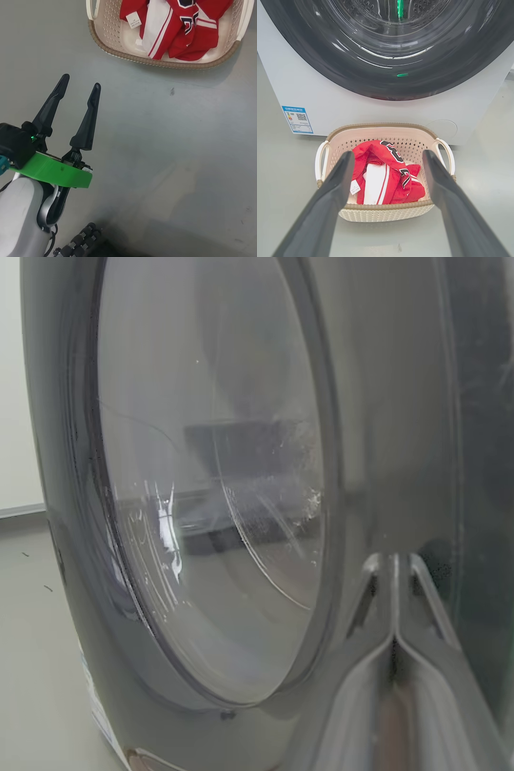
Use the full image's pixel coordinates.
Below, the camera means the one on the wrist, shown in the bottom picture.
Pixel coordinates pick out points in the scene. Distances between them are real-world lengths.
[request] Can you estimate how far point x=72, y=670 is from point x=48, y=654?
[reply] Around 79 mm.
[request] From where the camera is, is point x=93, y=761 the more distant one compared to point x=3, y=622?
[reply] No.
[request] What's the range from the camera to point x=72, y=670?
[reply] Around 858 mm.
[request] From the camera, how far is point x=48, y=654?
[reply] Around 912 mm.
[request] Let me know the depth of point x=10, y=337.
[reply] Around 1103 mm.
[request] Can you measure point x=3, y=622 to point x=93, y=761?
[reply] Around 450 mm.
